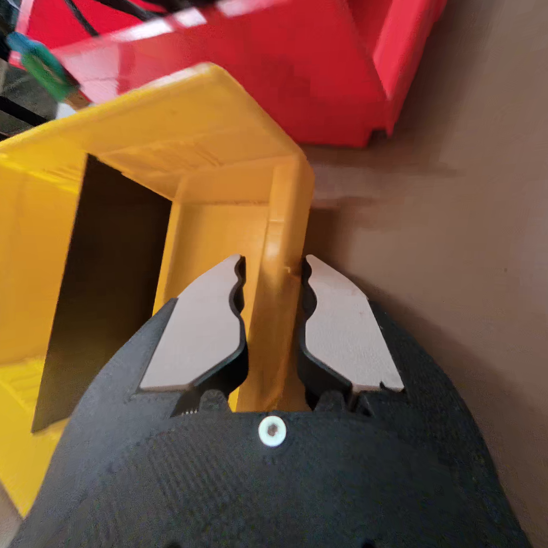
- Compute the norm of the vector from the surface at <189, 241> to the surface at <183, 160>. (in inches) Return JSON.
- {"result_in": 2.9}
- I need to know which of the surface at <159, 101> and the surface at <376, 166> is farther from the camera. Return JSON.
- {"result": "surface at <376, 166>"}
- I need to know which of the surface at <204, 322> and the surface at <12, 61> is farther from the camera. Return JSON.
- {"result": "surface at <12, 61>"}
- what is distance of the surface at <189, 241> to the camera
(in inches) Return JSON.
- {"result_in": 7.9}
